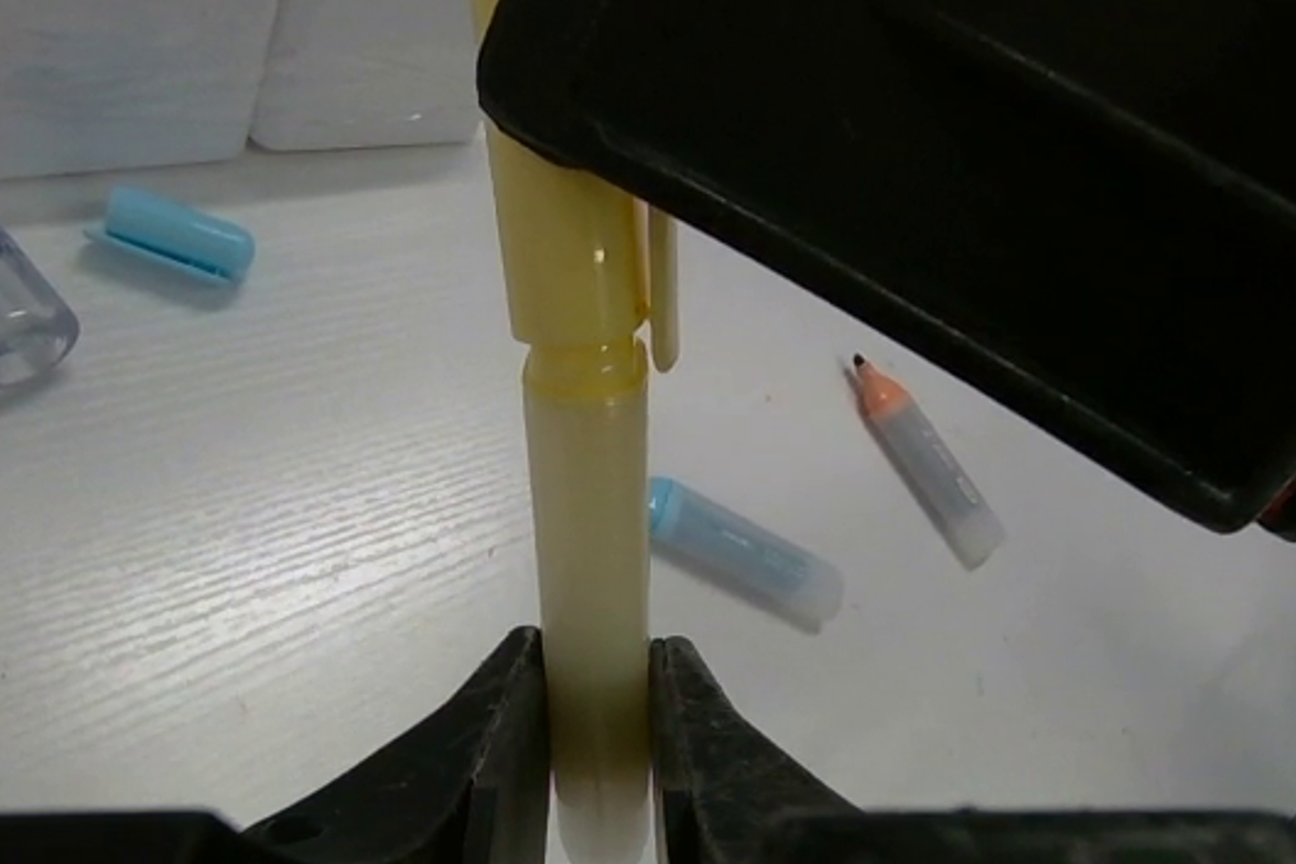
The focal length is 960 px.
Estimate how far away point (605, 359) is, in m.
0.101
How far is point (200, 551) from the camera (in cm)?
26.3
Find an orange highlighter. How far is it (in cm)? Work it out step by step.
Location: (946, 494)
Edges: (854, 362), (988, 553)
Span in pixels = √((988 - 854)² + (553 - 362)²) = 233 px
Actual span ≈ 10.0 cm
Depth = focal length · actual span / span in pixels = 960 · 10.0 / 233 = 41.2 cm
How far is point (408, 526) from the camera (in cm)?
29.5
